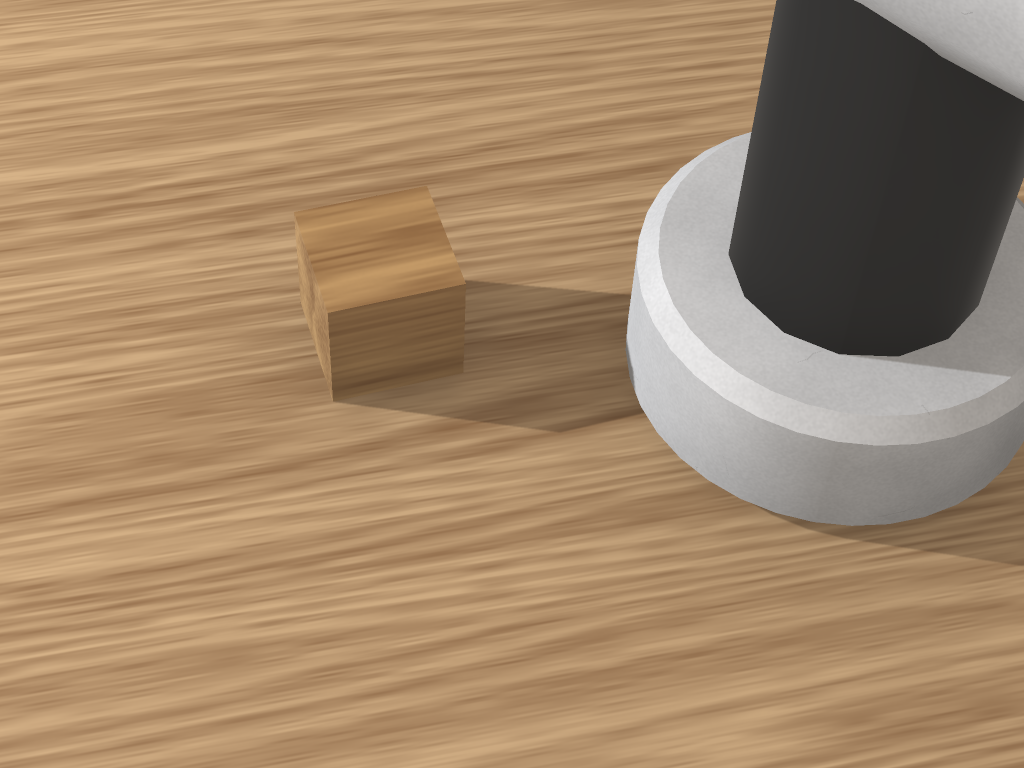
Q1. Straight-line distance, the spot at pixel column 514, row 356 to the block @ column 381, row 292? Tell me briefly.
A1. Just about 4.1cm.

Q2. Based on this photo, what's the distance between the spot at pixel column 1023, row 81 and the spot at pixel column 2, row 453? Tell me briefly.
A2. About 21.7cm.

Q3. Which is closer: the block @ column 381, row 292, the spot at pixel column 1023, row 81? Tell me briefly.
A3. Looks like the spot at pixel column 1023, row 81.

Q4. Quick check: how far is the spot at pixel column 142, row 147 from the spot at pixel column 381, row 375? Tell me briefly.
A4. The distance is about 9.3cm.

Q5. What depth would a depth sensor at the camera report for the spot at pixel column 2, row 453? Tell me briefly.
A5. Looks like 38.6cm.

